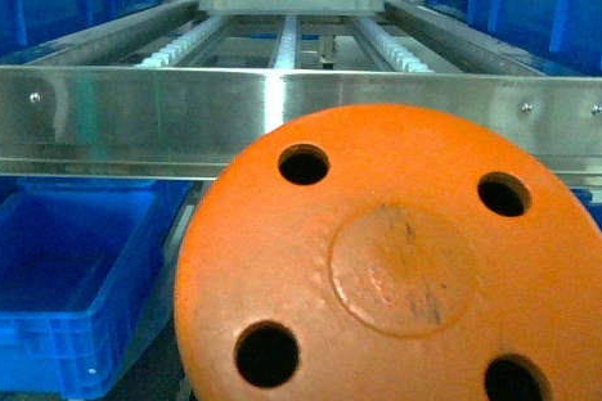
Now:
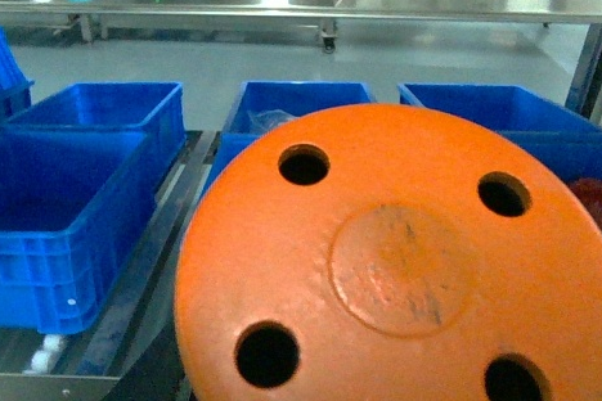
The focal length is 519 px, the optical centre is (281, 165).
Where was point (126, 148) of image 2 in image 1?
[137, 207]
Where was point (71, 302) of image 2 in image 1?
[91, 371]
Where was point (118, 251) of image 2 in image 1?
[132, 313]
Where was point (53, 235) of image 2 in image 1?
[76, 316]
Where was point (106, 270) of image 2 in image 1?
[122, 335]
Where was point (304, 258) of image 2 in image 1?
moved
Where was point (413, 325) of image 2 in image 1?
moved
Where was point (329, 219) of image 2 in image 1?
moved
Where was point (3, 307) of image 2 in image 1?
[30, 376]
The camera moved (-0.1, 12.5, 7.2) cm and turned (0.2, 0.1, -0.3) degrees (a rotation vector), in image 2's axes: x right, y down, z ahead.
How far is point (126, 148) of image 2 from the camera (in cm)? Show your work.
In image 1: (137, 207)
Lens distortion: small
With the camera's turn undone = (137, 207) rotated by (-0.2, -0.1, 0.3) degrees = (136, 208)
Parallax in y = 208 - 148 = 60 px
Pixels from centre = 208 - 165 = 43 px
Depth = (focal length × move down - pixels from centre × move ahead) / parallax = (519 × 12.5 - 43 × 7.2) / 60 = (6487.5 - 309.6) / 60 = 6177.9 / 60 = 103.0 cm
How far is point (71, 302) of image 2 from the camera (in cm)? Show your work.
In image 1: (91, 371)
Lens distortion: small
With the camera's turn undone = (91, 371) rotated by (-0.2, -0.1, 0.3) degrees = (89, 372)
Parallax in y = 372 - 302 = 70 px
Pixels from centre = 372 - 165 = 207 px
Depth = (focal length × move down - pixels from centre × move ahead) / parallax = (519 × 12.5 - 207 × 7.2) / 70 = (6487.5 - 1490.4) / 70 = 4997.1 / 70 = 71.4 cm
